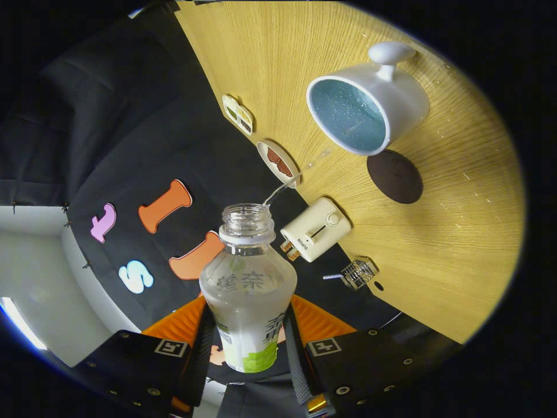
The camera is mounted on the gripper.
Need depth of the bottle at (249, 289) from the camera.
Roughly 3.6 inches.

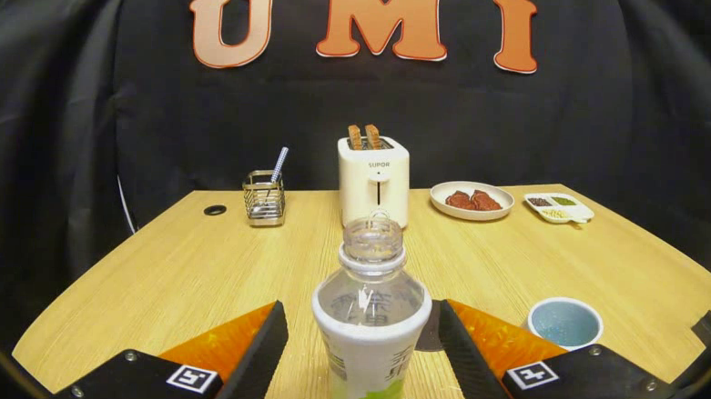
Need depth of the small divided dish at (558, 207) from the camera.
Roughly 22.3 inches.

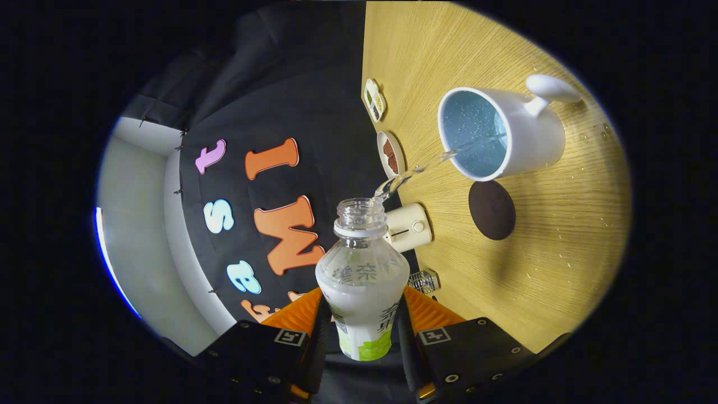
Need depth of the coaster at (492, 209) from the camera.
Roughly 8.3 inches.

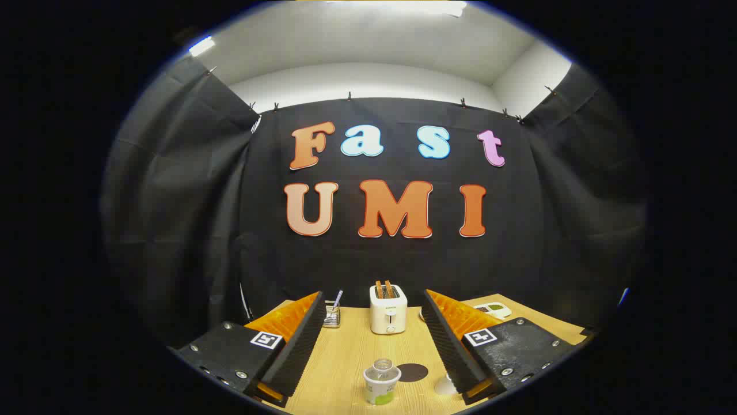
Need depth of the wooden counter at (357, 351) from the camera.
Roughly 16.0 inches.

